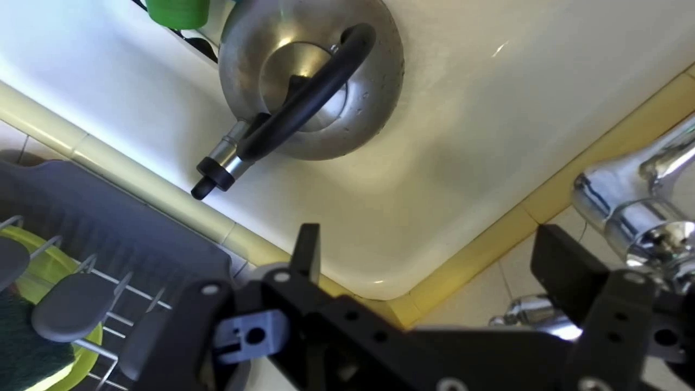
**Question:** Report the depth value at the tap near <624, 189>.
**Answer:** Around 177 millimeters

**Question:** Report the depth value at the dish rack near <125, 212>.
**Answer:** Around 351 millimeters

**Question:** Report the depth value at point <420, 185>.
**Answer:** Around 483 millimeters

